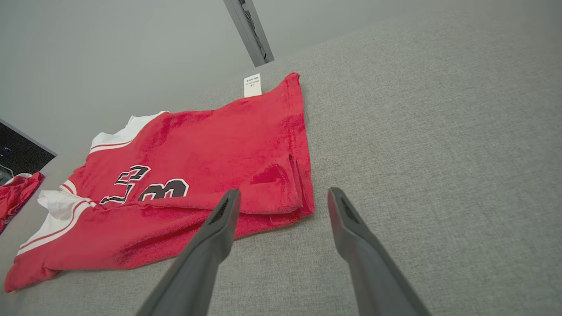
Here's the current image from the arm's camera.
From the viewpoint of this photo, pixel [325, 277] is 15.1 cm away.
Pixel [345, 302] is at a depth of 14.0 cm.
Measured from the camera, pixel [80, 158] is 43.1 cm away.
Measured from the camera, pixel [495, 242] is 12.9 cm away.
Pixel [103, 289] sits 21.1 cm from the camera.
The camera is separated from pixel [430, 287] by 12.9 cm.
